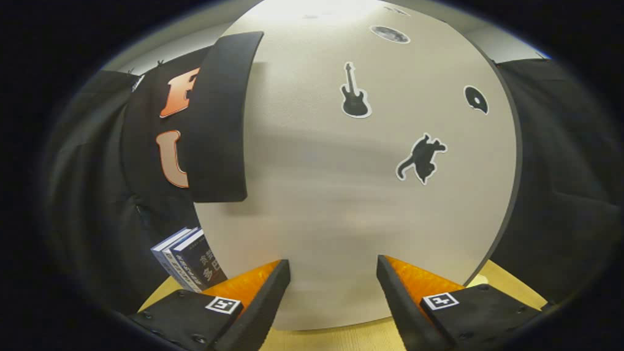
Estimate the camera's range to the spot at pixel (217, 312). Report lengths in inches. Number only.
2.5
Give me the depth of the books located at (189, 260). Report lengths in inches. Number only.
12.9
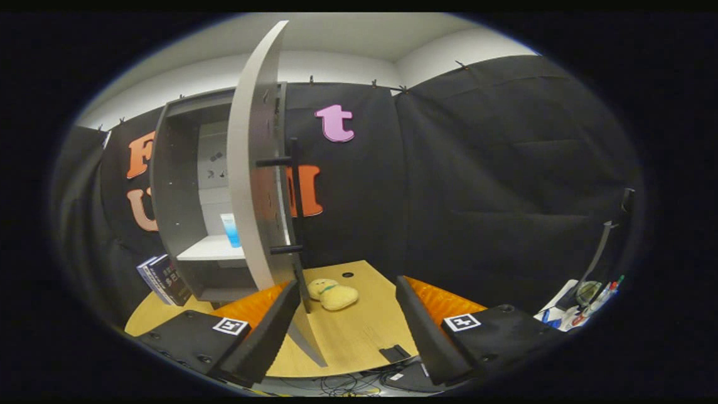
Estimate the camera's range to the cabinet located at (186, 199). Report lengths in inches. Number only.
21.2
Give me the depth of the white shelf located at (214, 249). Report lengths in inches. Number only.
21.0
